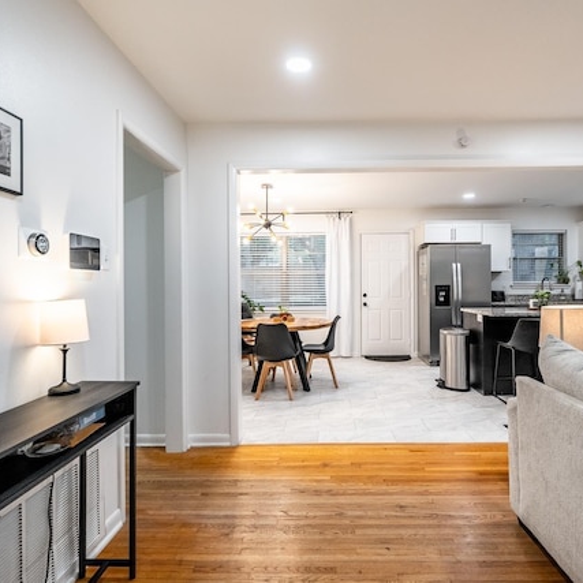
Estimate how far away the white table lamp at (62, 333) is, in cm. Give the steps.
Edge pixels: (60, 299), (69, 394)
Real size ~ 34.8 cm
Size in the image = sqrt((69 - 60)**2 + (394 - 299)**2) = 95 px
Focal length ~ 420 px
Depth = focal length * real size / size in the image = 420 * 34.8 / 95 = 153.9 cm
